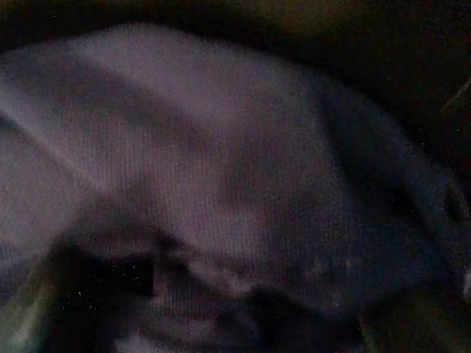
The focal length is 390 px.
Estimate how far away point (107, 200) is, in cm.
7.4
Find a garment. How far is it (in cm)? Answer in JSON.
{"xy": [115, 140], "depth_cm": 7.2}
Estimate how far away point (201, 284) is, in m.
0.079
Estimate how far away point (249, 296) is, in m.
0.076
